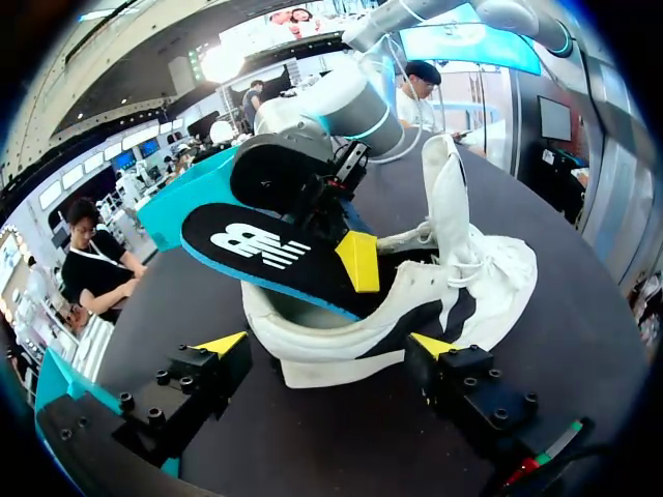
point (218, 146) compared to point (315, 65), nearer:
point (218, 146)
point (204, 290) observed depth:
315 mm
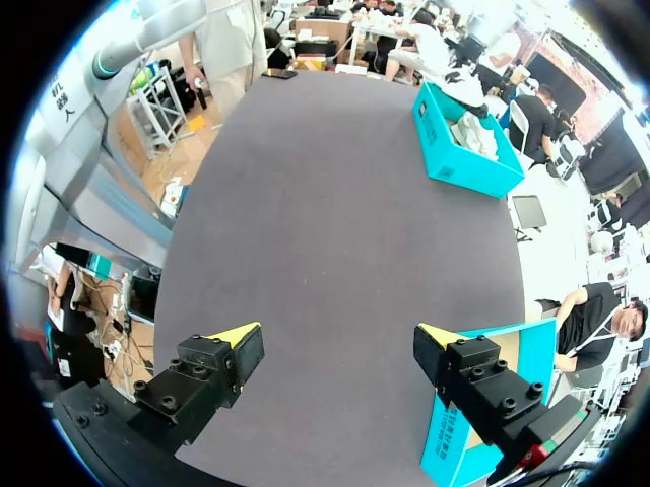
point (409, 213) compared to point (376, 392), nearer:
point (376, 392)
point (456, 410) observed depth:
269 mm
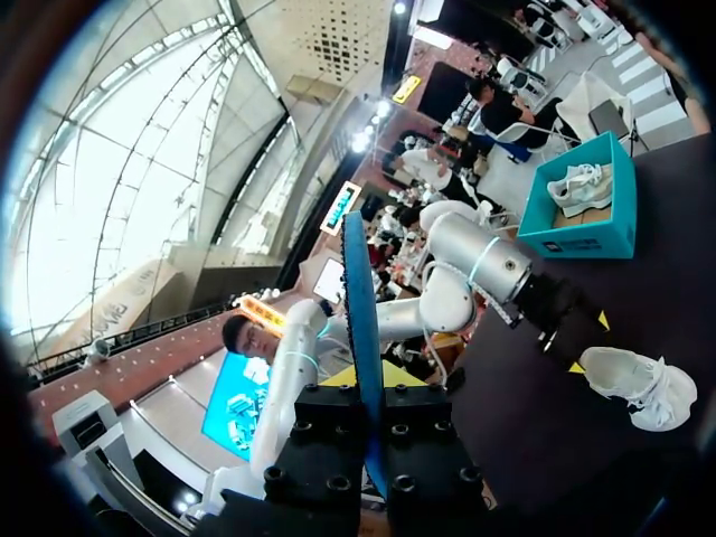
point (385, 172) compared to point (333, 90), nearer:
point (333, 90)
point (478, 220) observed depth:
2185 mm
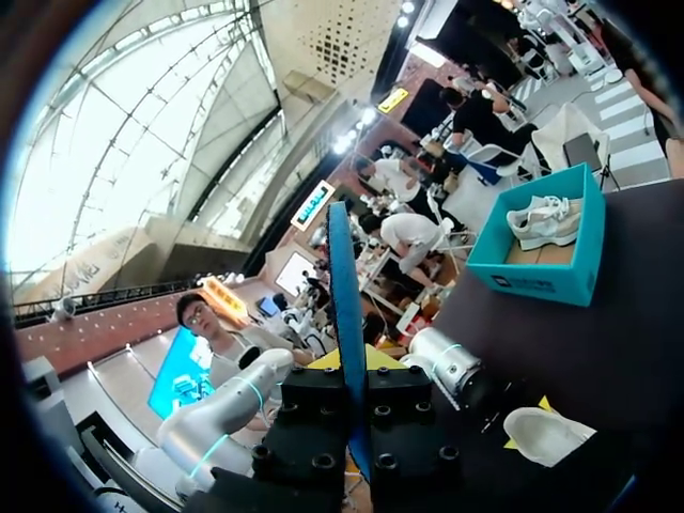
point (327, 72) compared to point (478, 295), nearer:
point (478, 295)
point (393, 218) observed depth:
2286 mm
